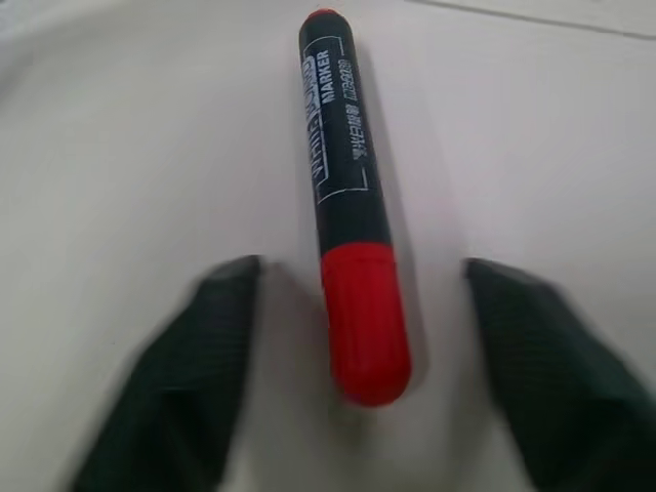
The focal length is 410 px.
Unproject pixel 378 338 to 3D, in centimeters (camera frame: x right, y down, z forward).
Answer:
(1.1, 1.8, 8.0)

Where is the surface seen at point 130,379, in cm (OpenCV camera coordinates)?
(-3.0, 2.1, 6.3)

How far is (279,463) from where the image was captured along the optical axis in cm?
7.9

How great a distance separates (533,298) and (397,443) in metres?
0.039

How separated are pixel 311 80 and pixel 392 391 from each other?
0.088m

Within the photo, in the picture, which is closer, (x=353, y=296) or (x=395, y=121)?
(x=353, y=296)

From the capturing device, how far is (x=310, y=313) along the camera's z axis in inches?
3.87

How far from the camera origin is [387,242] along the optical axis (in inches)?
3.67

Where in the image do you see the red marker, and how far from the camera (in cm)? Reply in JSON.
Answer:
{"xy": [344, 194], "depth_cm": 9.6}

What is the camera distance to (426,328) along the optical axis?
94mm

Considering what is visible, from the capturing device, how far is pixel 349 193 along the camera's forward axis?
3.78 inches

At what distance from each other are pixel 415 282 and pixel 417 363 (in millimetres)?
20

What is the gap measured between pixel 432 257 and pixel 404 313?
0.056ft

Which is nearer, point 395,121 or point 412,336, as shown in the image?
point 412,336

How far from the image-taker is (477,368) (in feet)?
0.291

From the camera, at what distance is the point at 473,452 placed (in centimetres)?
8.0

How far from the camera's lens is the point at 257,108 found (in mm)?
138
